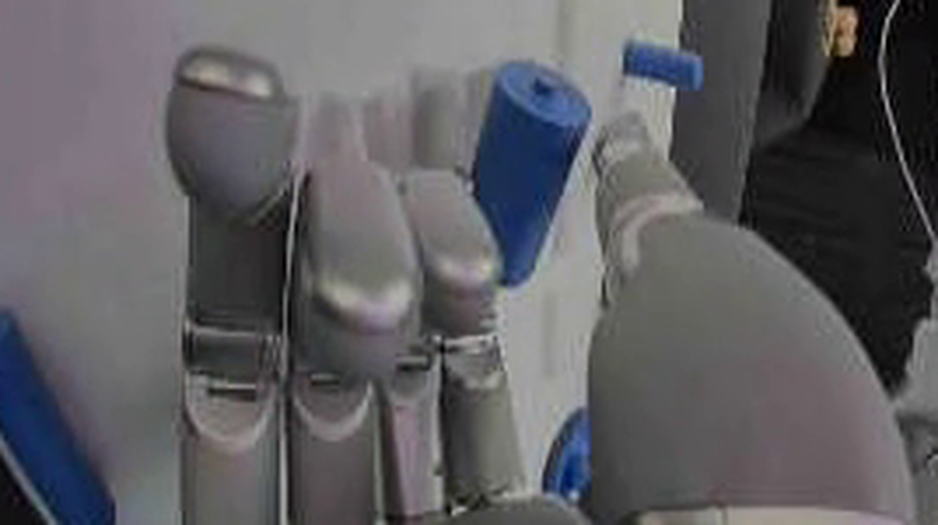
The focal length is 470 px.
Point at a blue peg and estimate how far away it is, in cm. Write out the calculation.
Position in the image: (523, 166)
Edges: (475, 163), (566, 187)
Apparent size = √((566 − 475)² + (187 − 163)²) = 94 px
Real size ≈ 3.2 cm
Depth = focal length × real size / apparent size = 470 × 3.2 / 94 = 16.0 cm
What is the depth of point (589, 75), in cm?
23.0
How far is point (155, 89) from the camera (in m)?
0.089
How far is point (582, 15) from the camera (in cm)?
21.7
